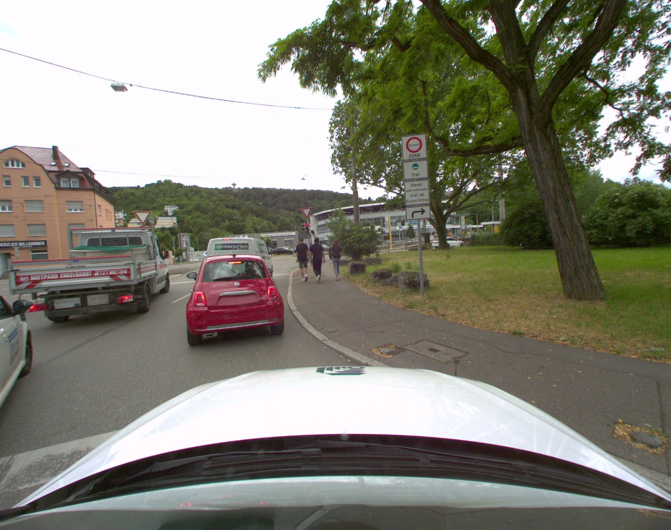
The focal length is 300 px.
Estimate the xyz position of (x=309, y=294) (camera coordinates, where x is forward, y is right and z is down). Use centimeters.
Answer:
(917, -81, 90)

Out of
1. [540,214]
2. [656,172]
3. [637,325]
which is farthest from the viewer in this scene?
[540,214]

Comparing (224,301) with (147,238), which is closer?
(224,301)

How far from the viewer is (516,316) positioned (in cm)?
518

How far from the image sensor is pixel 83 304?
21.8ft

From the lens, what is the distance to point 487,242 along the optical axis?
33.4m

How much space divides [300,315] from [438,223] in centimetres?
2179

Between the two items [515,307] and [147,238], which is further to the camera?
[147,238]

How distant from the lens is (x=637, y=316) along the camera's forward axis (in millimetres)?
4505

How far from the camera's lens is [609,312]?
483 centimetres

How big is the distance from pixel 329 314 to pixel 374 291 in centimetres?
281

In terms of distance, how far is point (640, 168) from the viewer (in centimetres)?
801

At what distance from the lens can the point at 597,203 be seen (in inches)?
776

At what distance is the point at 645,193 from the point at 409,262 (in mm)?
13883

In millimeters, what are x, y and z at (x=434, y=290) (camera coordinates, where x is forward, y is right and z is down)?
(7540, 2491, 632)

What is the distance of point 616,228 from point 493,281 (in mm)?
15552

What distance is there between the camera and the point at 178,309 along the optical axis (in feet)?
26.5

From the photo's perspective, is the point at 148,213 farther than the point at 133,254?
Yes

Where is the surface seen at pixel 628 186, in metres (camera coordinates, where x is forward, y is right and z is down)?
(17.94, 17.94, -4.79)

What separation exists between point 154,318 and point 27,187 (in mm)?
50330

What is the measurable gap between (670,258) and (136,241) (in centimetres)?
1760

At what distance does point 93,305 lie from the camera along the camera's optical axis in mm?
6696

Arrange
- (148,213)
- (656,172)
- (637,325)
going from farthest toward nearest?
1. (148,213)
2. (656,172)
3. (637,325)
